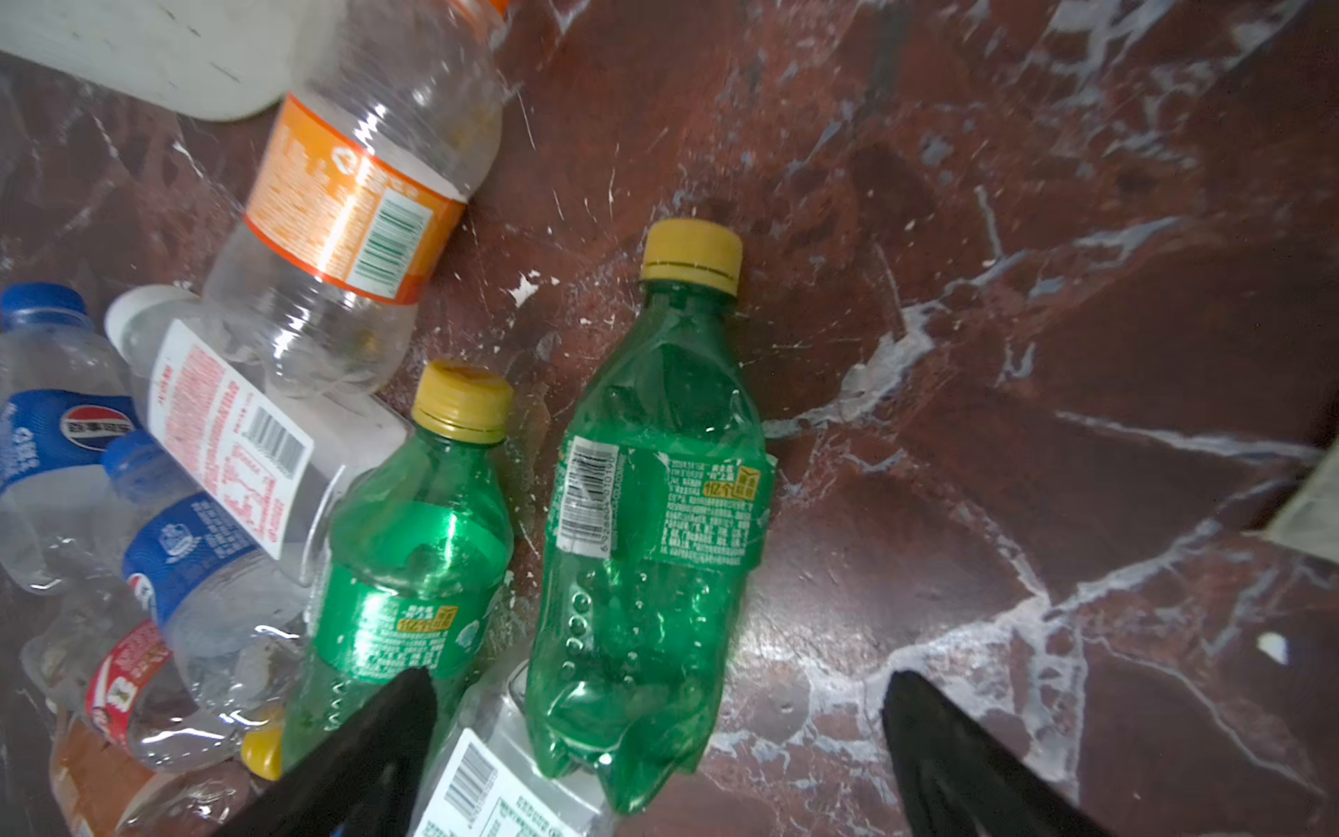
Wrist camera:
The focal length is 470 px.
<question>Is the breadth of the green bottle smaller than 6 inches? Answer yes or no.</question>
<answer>Yes.</answer>
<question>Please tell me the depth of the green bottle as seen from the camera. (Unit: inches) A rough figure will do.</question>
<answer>5</answer>
